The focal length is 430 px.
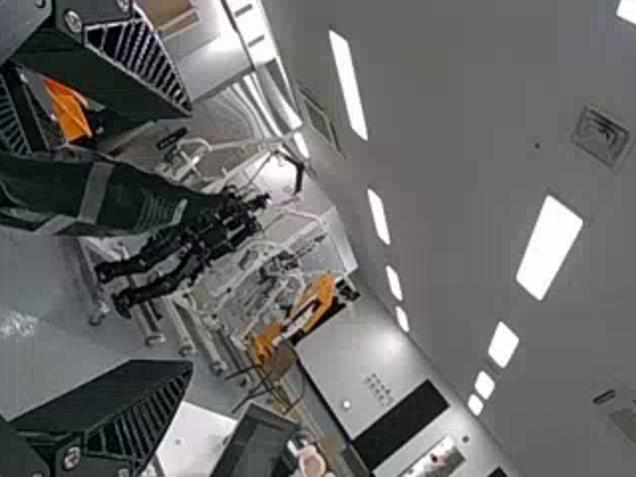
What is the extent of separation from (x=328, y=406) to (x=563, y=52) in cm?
762.8

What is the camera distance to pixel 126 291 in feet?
10.931

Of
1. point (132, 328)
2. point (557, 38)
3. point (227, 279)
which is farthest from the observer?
point (227, 279)

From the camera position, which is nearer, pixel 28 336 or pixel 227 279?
pixel 28 336

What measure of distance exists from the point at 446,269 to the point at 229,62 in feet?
11.927

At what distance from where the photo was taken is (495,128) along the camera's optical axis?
2.712 m

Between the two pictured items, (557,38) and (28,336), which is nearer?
(557,38)

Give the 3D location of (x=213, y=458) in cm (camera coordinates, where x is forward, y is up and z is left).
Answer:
(119.7, -60.0, 28.2)

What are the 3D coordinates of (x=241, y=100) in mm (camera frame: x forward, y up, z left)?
(5193, 1643, 898)

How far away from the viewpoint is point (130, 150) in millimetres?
4906

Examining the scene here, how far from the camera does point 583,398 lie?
12.823ft

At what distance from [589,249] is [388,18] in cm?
211.6

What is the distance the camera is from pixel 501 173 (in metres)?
2.950

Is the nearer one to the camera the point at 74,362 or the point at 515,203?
the point at 74,362

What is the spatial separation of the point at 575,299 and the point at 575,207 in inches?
37.84

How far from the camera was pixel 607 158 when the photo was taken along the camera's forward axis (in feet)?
6.663

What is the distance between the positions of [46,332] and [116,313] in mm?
914

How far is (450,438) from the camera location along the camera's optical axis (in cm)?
820.6

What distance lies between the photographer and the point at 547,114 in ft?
7.306

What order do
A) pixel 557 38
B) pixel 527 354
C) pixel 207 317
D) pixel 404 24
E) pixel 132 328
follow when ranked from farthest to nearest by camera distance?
pixel 207 317 > pixel 527 354 > pixel 132 328 > pixel 404 24 > pixel 557 38

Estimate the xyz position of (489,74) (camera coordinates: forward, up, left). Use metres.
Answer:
(2.457, 0.967, -1.013)

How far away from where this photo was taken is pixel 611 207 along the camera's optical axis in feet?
7.313

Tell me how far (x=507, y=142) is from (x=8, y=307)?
9.534ft
